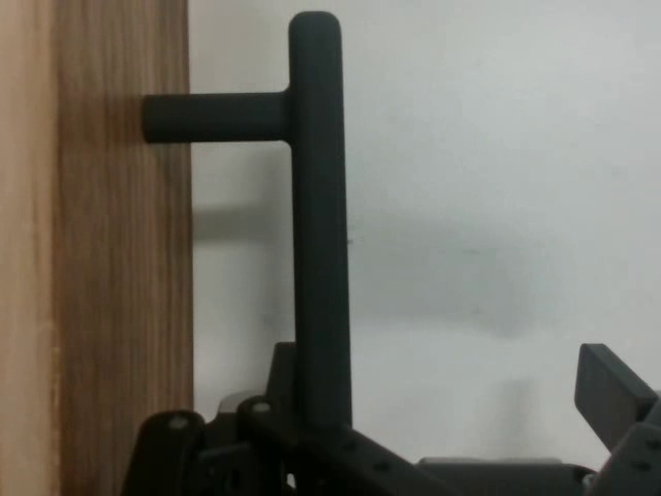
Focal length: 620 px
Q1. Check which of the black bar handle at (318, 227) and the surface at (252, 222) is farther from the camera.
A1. the surface at (252, 222)

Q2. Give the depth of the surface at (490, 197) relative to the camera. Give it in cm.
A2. The surface at (490, 197) sits about 24.5 cm away.

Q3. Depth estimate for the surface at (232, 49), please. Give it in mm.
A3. Maybe 253 mm.

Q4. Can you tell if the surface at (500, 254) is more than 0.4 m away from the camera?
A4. no

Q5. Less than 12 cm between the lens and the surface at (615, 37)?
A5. no

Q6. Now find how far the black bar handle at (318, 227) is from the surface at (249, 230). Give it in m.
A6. I'd say 0.114 m.

